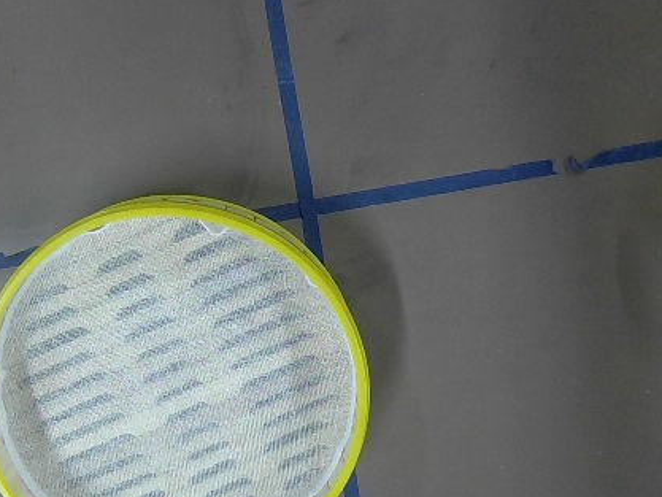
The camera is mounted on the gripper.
Quick sanity check: pixel (153, 167) more than 0.74 meters out from the camera?
no
Estimate how far from the lens pixel (397, 489) is. Reply in plain English.
I'd estimate 0.482 meters.
Guess how far pixel (532, 464) is from the lens. Reply in plain English.
About 0.488 meters.
Estimate depth: pixel (81, 172). Reply in plain English.
Depth: 0.445 meters.
Let me know the depth of pixel (127, 50). Reply in plain English.
I'd estimate 0.440 meters.
Say the depth of pixel (638, 421). Reply in plain English.
It's 0.490 meters away.
